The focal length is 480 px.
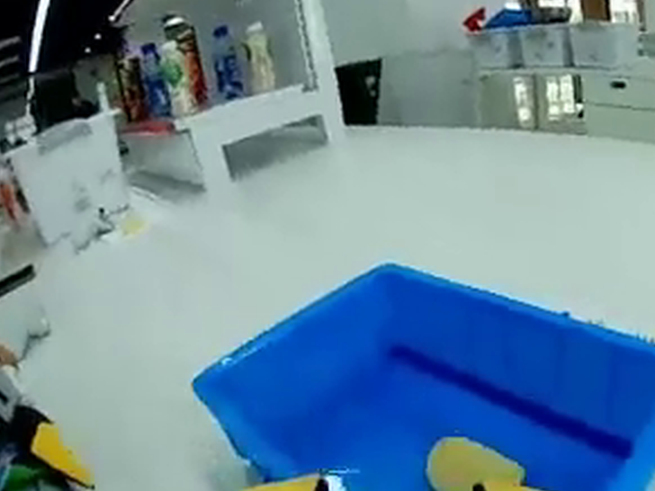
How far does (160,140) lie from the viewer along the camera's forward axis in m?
1.131

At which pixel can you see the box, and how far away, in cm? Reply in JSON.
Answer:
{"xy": [451, 411], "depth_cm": 28.7}

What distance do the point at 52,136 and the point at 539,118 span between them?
249.9cm

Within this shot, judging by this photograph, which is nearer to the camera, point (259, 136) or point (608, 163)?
point (608, 163)

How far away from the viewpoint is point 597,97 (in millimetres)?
1878

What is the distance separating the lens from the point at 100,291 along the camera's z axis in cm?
63.4

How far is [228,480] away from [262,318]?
0.663 feet

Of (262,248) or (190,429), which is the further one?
(262,248)

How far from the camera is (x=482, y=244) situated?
1.654ft

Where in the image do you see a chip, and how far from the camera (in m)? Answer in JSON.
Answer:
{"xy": [471, 465], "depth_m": 0.232}

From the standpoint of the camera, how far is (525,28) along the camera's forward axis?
6.965ft

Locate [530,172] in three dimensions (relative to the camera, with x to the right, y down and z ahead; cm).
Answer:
(31.5, -11.7, 69.2)

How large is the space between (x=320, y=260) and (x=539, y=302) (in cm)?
26.5

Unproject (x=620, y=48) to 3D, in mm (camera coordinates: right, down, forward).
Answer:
(1371, -977, 1830)

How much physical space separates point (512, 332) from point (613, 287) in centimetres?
17.6

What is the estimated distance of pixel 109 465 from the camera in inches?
12.30

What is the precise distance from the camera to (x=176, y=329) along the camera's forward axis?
0.486m

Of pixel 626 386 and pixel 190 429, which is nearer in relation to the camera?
pixel 626 386

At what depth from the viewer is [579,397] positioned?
236 millimetres
